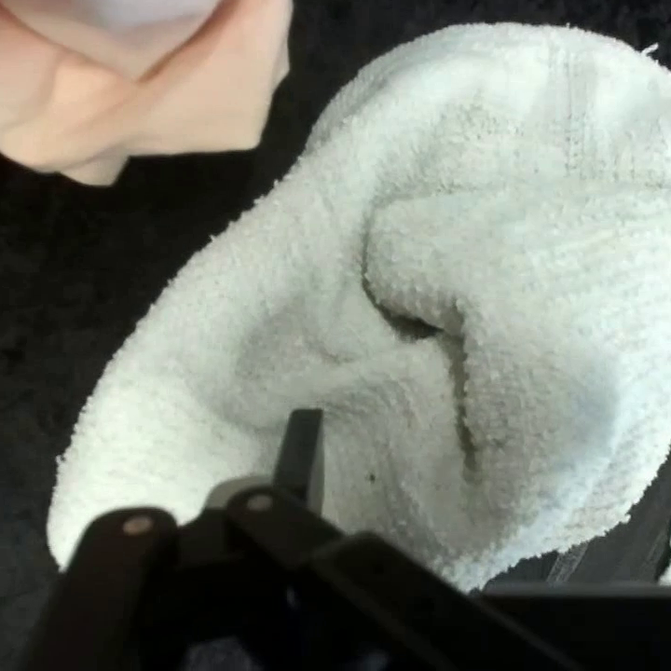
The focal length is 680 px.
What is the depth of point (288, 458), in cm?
13.4
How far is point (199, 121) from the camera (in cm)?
16.6
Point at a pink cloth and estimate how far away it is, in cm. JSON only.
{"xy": [92, 82], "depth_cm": 16.1}
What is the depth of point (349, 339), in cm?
18.8
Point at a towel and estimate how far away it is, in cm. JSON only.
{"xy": [457, 292], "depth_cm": 16.8}
